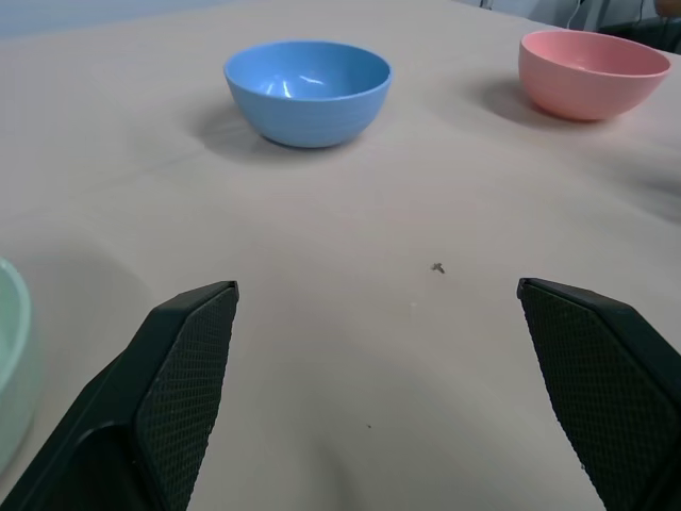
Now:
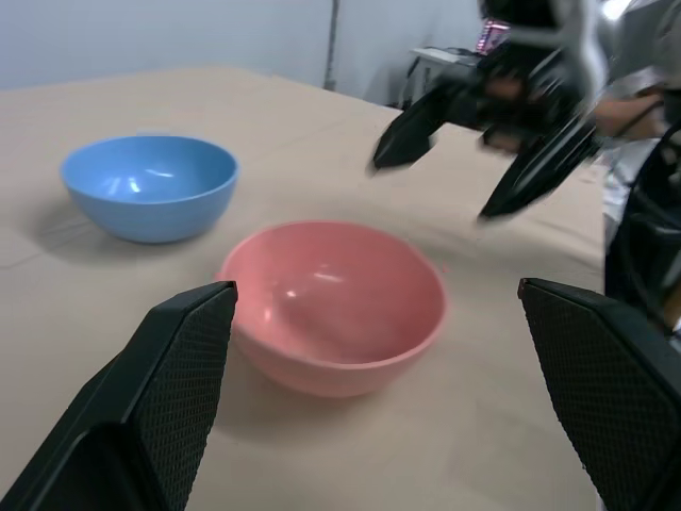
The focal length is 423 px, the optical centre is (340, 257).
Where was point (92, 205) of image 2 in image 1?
[250, 102]
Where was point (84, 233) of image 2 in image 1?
[239, 134]
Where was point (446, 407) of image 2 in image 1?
hidden
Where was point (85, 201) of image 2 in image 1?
[244, 98]
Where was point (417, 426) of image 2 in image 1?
hidden
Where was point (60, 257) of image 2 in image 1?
[218, 153]
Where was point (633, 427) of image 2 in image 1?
on the gripper
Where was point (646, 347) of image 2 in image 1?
on the gripper
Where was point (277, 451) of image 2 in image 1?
[412, 359]
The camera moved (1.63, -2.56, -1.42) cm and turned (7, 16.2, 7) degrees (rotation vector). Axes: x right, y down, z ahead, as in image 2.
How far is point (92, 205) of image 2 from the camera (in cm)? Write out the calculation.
Match in image 1: (250, 102)
Lens distortion: small
Corrected for the turn = (250, 102) rotated by (-7, -16.2, -7) degrees = (102, 165)
Parallax in y = 165 − 205 = -40 px
Pixels from centre = 165 − 257 = -92 px
Depth = (focal length × move down − pixels from centre × move ahead) ÷ parallax = (423 × (-2.56) − (-92) × (-1.42)) ÷ (-40) = (-1082.88 − 130.64) ÷ (-40) = -1213.52 ÷ (-40) = 30.3 cm
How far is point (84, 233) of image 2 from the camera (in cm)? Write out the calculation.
Match in image 1: (239, 134)
Lens distortion: small
Corrected for the turn = (239, 134) rotated by (-7, -16.2, -7) degrees = (91, 199)
Parallax in y = 199 − 233 = -34 px
Pixels from centre = 199 − 257 = -58 px
Depth = (focal length × move down − pixels from centre × move ahead) ÷ parallax = (423 × (-2.56) − (-58) × (-1.42)) ÷ (-34) = (-1082.88 − 82.36) ÷ (-34) = -1165.24 ÷ (-34) = 34.3 cm
